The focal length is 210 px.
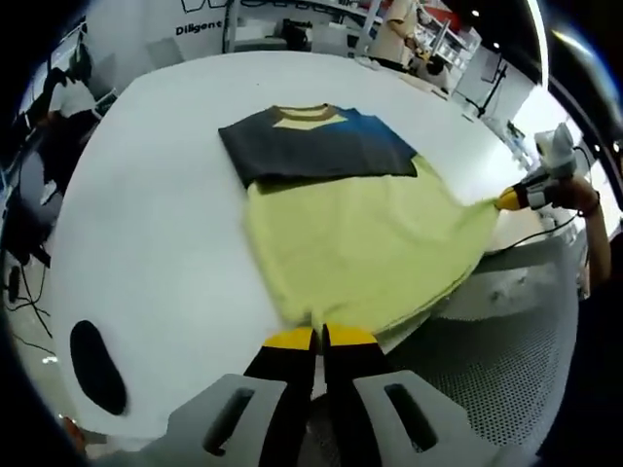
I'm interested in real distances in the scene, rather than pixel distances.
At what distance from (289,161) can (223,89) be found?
1.106ft

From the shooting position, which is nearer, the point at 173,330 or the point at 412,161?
the point at 173,330

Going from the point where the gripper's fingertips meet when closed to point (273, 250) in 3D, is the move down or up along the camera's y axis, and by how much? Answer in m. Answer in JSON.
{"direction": "up", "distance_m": 0.034}

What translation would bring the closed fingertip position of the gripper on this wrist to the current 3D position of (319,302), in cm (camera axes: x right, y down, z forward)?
(0.6, 1.2, 5.8)

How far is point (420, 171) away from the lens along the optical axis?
0.339 meters

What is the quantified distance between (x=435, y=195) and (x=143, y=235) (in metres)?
0.433

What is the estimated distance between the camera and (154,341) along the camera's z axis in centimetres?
12.6

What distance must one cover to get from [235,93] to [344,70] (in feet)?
1.827

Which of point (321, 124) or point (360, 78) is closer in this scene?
point (321, 124)

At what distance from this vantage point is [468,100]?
126.3 cm

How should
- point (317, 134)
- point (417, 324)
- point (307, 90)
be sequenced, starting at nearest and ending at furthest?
1. point (417, 324)
2. point (317, 134)
3. point (307, 90)

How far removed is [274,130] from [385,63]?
1475mm

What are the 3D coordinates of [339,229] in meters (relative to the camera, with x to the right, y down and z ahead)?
(0.026, -0.005, 0.231)

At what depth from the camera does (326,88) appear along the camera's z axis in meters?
0.472

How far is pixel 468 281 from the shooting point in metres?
0.238

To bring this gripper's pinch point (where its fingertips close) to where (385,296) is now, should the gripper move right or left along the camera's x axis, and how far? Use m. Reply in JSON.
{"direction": "right", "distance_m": 0.070}

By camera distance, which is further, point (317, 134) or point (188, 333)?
point (317, 134)

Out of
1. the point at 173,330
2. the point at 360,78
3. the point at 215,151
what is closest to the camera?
the point at 173,330

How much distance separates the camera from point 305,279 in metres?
0.193

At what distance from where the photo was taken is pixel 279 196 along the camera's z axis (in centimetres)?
23.5

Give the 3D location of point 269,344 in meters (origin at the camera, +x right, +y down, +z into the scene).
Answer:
(-0.023, 0.054, 0.088)

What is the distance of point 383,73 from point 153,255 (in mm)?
1268

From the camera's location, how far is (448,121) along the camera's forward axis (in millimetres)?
644

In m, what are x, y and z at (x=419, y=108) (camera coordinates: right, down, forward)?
(0.383, -0.468, 0.597)

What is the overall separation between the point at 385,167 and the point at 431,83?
2277 mm

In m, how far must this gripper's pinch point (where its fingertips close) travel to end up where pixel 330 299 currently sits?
0.064

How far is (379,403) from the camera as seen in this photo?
0.143 ft
